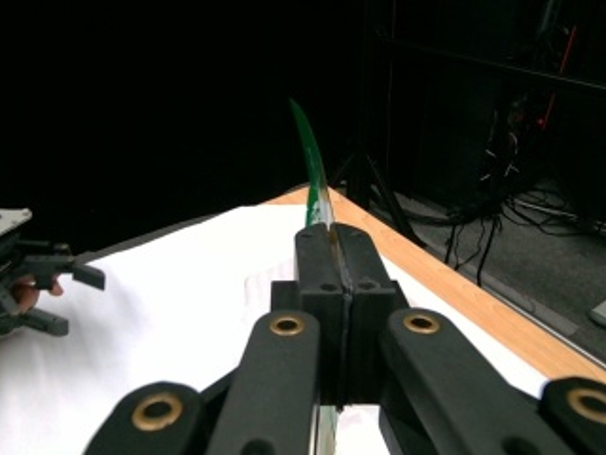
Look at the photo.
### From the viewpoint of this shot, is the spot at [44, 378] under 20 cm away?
No

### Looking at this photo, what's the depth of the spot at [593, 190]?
156.6 cm

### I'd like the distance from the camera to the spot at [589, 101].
95.5 cm

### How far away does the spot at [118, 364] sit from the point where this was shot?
46.3 cm

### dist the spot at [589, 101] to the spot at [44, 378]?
116.9 cm

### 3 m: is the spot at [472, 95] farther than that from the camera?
No

